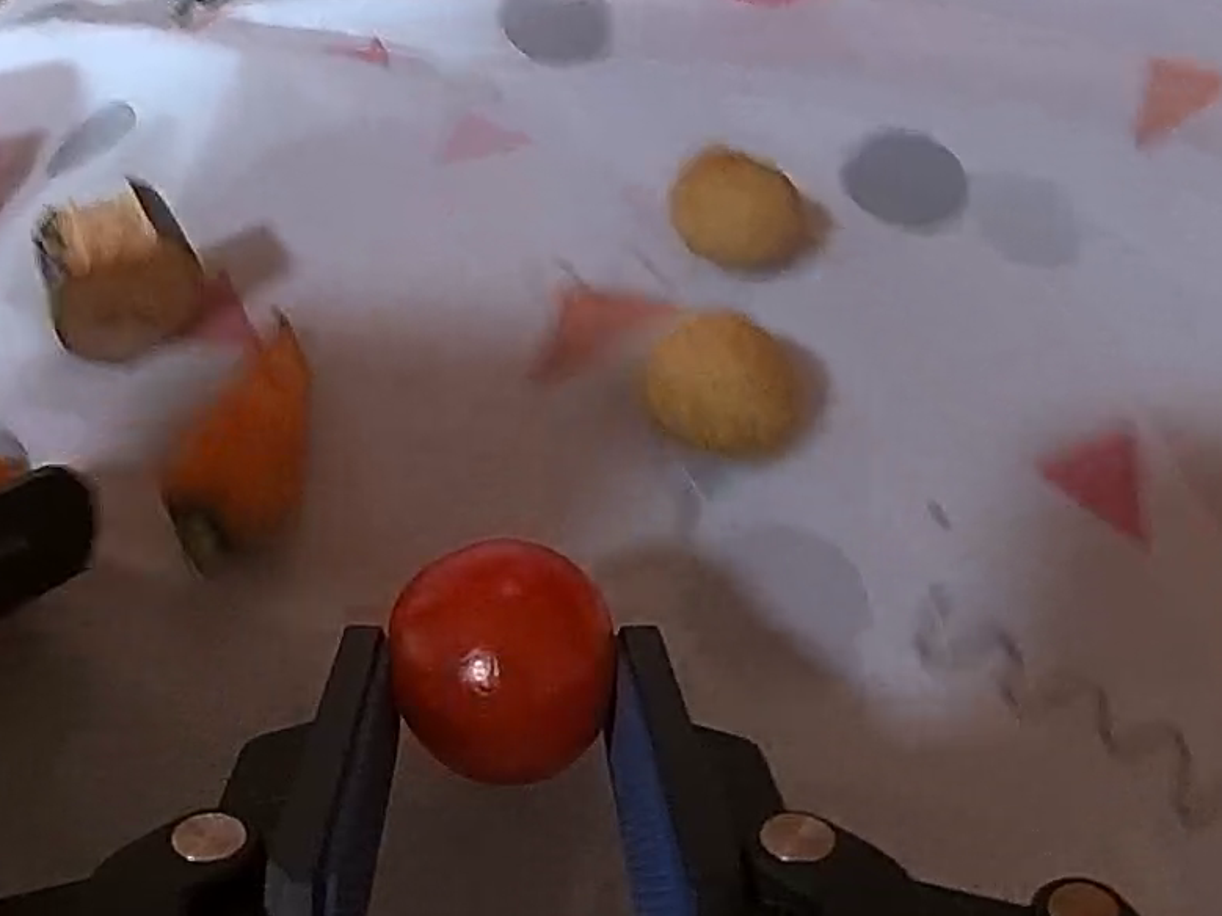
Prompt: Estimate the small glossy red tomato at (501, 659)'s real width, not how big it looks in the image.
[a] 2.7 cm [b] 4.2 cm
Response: a

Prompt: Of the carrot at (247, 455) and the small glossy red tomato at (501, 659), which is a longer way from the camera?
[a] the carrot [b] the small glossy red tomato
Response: a

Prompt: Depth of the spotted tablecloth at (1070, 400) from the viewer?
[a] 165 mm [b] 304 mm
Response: a

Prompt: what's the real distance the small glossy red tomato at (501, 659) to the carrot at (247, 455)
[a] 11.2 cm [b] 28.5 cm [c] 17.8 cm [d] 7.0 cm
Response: d

